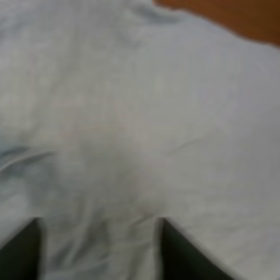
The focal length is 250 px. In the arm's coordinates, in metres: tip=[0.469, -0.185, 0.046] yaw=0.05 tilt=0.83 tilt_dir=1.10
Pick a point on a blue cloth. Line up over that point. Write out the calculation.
Blue cloth: pixel (165, 116)
Spot straight below the gripper: (54, 220)
Offset right in the picture ≈ 0.087 m
Offset up in the picture ≈ 0.076 m
Picture right, in the arm's axes = (cos(yaw), sin(yaw)) = (cos(0.05), sin(0.05)) = (0.999, 0.050)
Picture up, in the arm's axes = (-sin(yaw), cos(yaw)) = (-0.050, 0.999)
Move = offset right * picture right + offset up * picture up = 0.087 * (0.999, 0.050) + 0.076 * (-0.050, 0.999) = (0.083, 0.080) m
Goal = tip + move = (0.469, -0.185) + (0.083, 0.080) = (0.552, -0.105) m
Length of the move = sqrt(0.083^2 + 0.080^2) = 0.115 m
Lined up already (within 0.02 m)? 0.115 >= 0.02, so no
